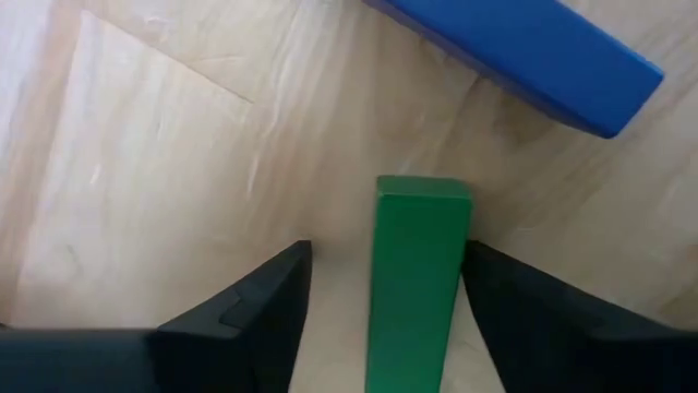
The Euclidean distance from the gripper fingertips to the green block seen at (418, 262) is 2 cm.
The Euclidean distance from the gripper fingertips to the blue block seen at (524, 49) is 7 cm.
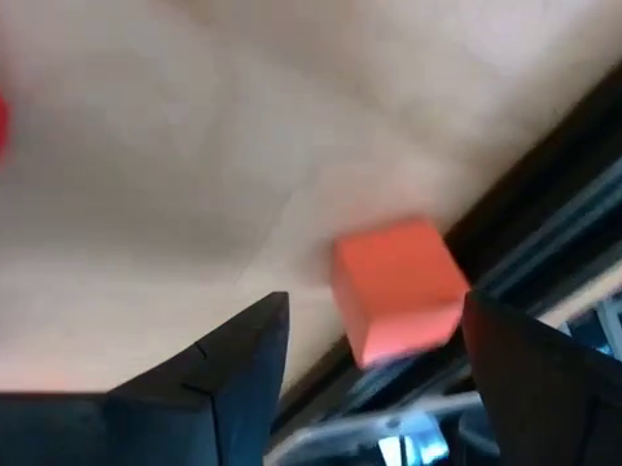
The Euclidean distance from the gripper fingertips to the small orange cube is 1 cm.
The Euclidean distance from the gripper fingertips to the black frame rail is 7 cm.
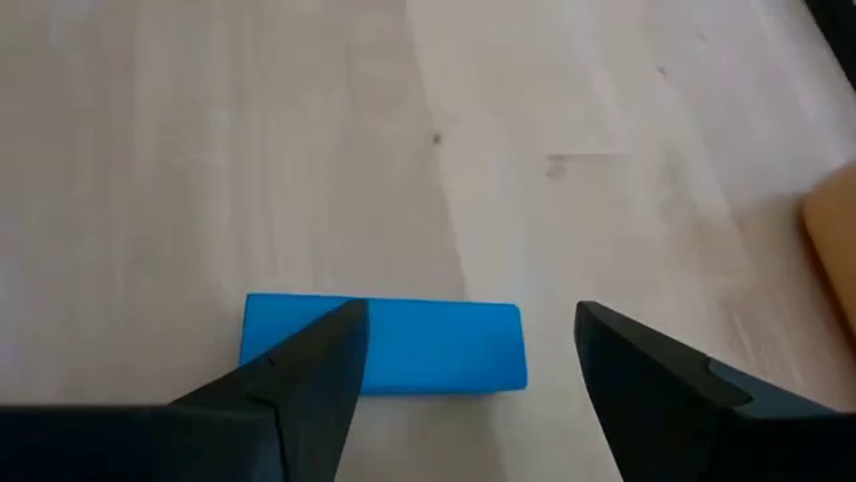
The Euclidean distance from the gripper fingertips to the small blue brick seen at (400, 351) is 2 cm.
